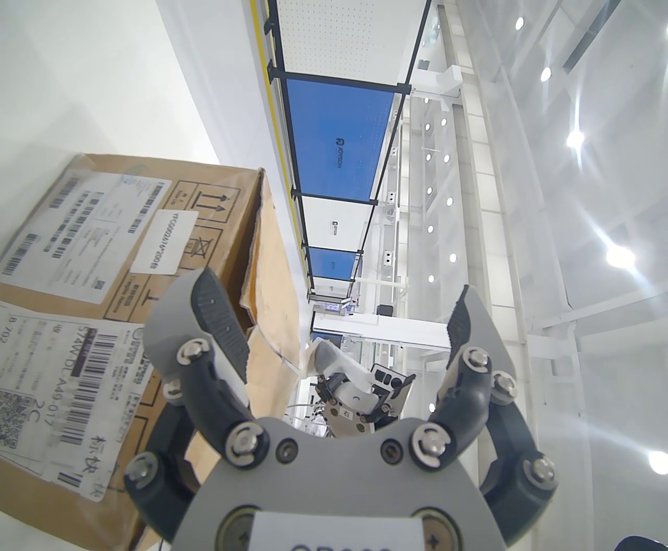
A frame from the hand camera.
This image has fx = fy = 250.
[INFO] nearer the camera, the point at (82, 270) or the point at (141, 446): point at (141, 446)
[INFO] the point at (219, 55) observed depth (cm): 129
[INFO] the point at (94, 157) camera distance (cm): 20
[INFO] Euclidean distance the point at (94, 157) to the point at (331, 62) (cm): 225
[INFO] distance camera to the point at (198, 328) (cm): 8
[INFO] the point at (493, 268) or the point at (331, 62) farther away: point at (493, 268)
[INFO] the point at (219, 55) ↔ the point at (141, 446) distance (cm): 184
